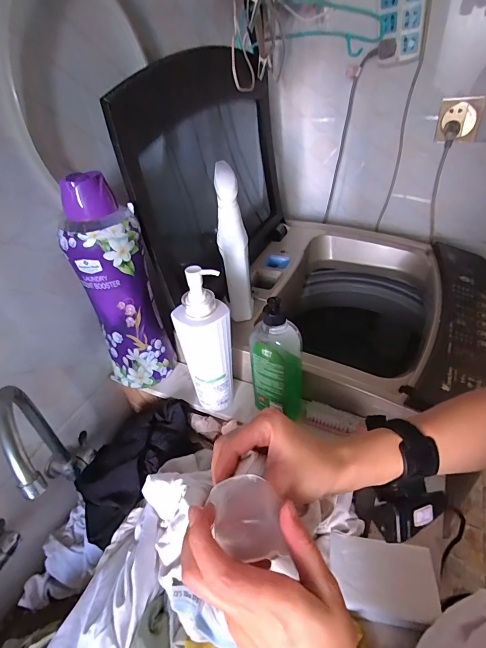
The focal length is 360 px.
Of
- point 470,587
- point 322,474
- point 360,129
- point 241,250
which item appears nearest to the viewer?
point 322,474

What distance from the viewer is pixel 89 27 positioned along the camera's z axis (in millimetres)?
509

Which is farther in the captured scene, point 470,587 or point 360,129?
point 470,587

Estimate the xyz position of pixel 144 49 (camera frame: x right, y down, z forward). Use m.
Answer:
(-0.168, -0.467, 0.614)

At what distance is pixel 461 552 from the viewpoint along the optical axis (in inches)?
46.94

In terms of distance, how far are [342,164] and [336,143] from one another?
0.082 meters

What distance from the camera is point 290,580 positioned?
0.723 feet

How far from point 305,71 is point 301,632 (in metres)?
1.058

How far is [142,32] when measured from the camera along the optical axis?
60.6cm

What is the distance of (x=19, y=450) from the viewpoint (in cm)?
38.5

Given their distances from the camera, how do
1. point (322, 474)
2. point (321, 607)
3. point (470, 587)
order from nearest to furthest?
point (321, 607) → point (322, 474) → point (470, 587)

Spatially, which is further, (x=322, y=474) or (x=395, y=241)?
(x=395, y=241)

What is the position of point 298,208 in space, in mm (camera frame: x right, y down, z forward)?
(174, -365, 1137)

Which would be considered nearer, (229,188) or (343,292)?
(229,188)

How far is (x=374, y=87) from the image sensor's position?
0.872 metres

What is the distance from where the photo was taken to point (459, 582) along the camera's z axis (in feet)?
3.725

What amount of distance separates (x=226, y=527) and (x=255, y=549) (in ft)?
0.081

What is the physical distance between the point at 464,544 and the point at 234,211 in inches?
53.04

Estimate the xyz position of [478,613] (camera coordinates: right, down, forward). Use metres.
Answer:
(0.200, 0.245, 0.306)

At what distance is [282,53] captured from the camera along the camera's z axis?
85.4cm

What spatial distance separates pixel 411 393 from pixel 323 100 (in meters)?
0.801

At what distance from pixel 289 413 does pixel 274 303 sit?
0.197 m

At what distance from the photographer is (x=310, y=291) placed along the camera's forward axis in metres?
0.996
